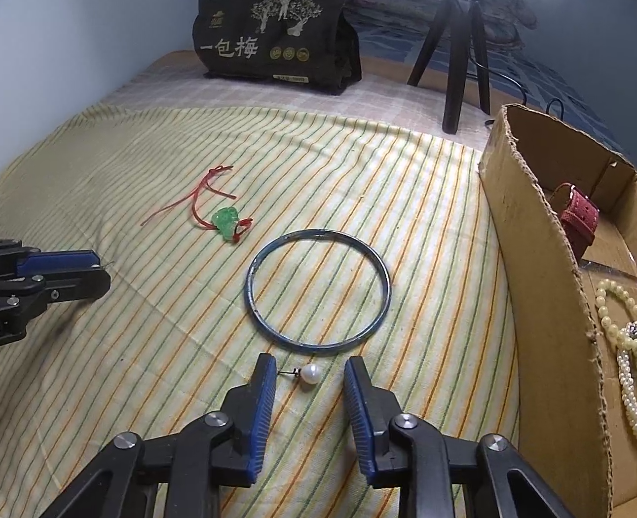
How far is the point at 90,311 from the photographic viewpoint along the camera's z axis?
0.463 feet

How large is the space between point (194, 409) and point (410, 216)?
0.159 m

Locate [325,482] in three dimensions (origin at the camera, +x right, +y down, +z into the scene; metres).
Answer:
(0.004, 0.086, 0.095)

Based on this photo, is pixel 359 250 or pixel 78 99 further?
pixel 78 99

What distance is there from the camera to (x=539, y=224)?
4.14 inches

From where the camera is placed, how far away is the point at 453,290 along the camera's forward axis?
0.482ft

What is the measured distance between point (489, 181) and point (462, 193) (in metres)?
0.022

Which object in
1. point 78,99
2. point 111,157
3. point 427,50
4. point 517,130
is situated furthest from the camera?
point 78,99

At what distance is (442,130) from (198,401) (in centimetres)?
29.9

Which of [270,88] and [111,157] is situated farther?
[270,88]

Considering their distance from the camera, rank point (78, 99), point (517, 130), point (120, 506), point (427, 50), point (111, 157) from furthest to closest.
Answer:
point (78, 99)
point (427, 50)
point (111, 157)
point (517, 130)
point (120, 506)

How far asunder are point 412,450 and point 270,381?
58 millimetres

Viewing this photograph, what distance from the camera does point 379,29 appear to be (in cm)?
72.2

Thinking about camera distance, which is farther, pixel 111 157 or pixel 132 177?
pixel 111 157

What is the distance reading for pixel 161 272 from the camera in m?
0.157

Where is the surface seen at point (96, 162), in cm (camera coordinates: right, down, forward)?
(-22.7, -10.6, 24.1)

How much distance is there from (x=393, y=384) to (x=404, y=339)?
2.2 cm

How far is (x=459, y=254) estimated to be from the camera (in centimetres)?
16.2

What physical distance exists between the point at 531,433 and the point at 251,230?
0.587ft

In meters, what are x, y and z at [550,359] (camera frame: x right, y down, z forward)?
(0.091, 0.036, 0.087)

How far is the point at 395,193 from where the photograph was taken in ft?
0.636

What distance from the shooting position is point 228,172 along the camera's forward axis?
8.37 inches

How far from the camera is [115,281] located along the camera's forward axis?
154 mm
